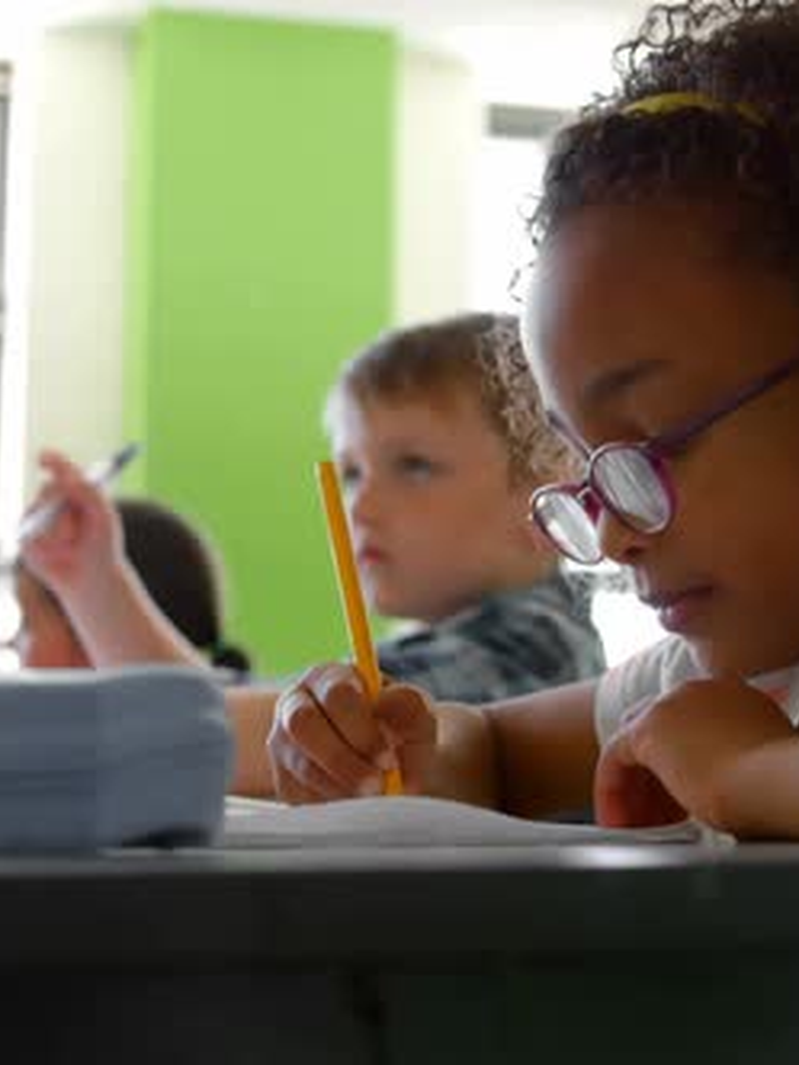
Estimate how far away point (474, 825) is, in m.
0.676
